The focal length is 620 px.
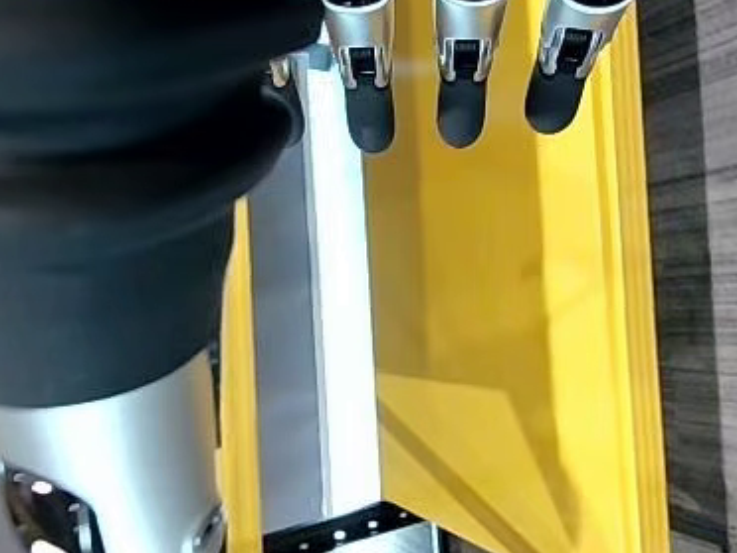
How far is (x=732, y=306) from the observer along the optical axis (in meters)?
0.590

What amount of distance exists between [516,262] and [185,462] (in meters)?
0.555

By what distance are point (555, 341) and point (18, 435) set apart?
0.538 metres

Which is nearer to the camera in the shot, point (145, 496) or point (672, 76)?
point (145, 496)

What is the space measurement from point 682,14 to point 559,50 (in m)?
0.580

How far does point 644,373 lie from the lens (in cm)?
50.5

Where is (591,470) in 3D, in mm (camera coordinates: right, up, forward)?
(194, -168, 538)

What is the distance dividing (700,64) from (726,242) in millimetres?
182

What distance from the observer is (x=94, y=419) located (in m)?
0.071

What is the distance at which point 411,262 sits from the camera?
0.773 m

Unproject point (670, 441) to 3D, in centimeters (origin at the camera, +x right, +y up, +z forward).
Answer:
(32.7, -17.8, 66.2)

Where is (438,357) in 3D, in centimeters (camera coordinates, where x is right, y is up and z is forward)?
(8.2, -9.4, 72.8)

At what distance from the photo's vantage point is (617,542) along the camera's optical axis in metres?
0.517

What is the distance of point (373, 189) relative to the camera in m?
0.849

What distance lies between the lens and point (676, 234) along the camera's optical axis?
0.634 m

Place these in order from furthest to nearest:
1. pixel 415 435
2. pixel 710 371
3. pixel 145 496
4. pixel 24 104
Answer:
1. pixel 415 435
2. pixel 710 371
3. pixel 145 496
4. pixel 24 104

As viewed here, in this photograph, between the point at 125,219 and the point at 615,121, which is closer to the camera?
the point at 125,219

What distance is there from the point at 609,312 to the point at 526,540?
0.257 meters

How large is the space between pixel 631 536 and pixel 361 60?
1.593ft

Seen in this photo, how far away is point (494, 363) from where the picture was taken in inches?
25.35

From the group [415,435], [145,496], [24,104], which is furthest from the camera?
[415,435]

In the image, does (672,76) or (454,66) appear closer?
(454,66)

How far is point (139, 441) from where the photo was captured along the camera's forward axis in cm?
7.4
